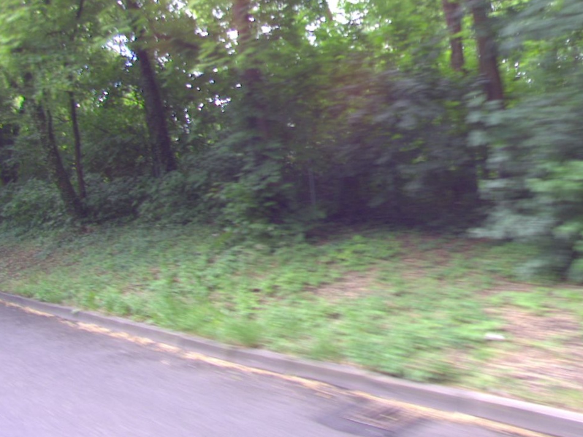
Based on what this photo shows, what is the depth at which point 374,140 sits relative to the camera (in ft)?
36.0

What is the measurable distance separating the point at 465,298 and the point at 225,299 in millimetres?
3640

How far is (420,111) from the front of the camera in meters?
11.3

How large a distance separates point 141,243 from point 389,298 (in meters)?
8.40

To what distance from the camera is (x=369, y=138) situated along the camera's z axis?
494 inches

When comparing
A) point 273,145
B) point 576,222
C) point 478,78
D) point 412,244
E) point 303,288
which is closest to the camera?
point 576,222

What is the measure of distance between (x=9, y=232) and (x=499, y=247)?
62.1ft

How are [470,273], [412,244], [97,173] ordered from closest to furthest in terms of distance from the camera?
[470,273] → [412,244] → [97,173]

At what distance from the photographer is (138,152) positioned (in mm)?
20812

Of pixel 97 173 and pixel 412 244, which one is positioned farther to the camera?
pixel 97 173

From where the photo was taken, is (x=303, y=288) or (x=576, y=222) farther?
(x=303, y=288)

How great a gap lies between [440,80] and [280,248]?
157 inches

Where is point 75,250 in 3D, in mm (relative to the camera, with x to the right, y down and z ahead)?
(-5137, 747, 15762)

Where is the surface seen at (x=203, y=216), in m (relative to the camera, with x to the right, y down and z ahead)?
(-2.01, -0.06, 14.89)

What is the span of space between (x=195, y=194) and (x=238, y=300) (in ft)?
27.1

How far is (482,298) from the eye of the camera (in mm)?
6690

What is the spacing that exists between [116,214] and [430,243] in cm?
1031

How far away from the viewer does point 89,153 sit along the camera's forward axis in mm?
24514

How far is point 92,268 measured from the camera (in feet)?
43.6

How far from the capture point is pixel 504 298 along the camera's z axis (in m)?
6.35

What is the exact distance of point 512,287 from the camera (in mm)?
6750

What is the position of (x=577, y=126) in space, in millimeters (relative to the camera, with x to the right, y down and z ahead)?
(3092, -968, 6266)

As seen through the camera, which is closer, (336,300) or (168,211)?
(336,300)
